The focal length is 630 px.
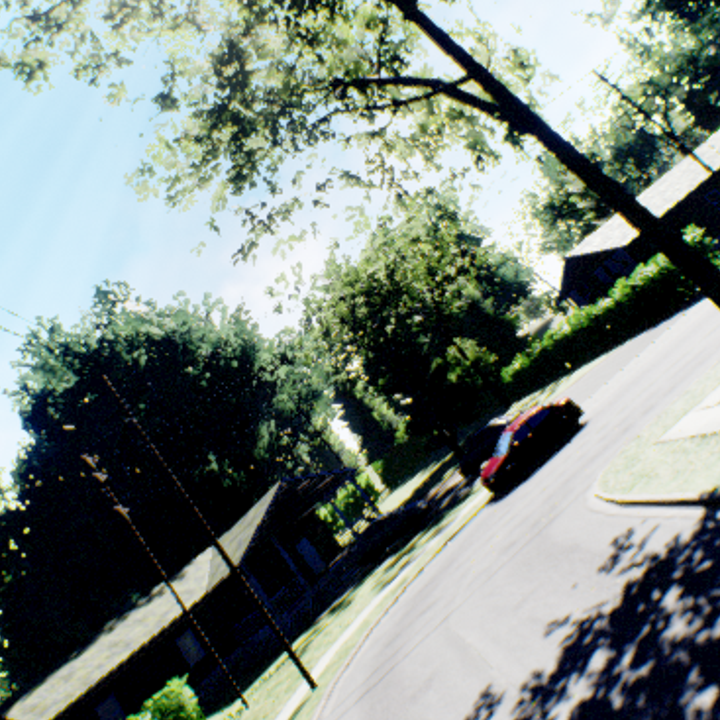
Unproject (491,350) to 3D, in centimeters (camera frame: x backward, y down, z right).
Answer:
(-7661, -159, 1512)

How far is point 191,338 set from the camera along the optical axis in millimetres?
58867

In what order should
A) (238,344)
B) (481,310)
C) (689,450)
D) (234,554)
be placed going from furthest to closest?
(481,310) > (238,344) > (234,554) > (689,450)

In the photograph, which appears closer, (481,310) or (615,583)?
(615,583)

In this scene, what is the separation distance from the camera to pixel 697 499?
1158cm

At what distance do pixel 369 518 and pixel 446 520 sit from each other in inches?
531

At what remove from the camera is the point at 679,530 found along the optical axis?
11.3 meters

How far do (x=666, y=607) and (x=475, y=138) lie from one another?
1311 cm

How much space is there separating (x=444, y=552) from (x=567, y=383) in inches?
911

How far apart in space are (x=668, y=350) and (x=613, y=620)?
1927cm

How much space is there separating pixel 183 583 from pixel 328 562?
959 centimetres

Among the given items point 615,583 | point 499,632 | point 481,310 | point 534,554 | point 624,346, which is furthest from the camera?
point 481,310

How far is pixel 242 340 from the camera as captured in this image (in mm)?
66283

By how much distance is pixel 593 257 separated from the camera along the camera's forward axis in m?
46.9

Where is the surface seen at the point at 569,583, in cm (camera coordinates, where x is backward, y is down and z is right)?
(-1271, 407, 382)

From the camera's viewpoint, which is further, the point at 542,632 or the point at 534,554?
the point at 534,554

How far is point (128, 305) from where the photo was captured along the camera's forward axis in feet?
186

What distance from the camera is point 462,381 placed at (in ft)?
205

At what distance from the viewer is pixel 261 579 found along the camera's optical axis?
131 ft

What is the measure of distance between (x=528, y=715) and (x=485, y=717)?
110 centimetres

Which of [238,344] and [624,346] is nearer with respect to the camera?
[624,346]

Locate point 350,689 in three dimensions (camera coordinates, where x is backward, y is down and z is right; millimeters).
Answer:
(-17234, 8366, -378)

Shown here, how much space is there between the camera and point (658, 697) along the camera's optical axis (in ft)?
25.7
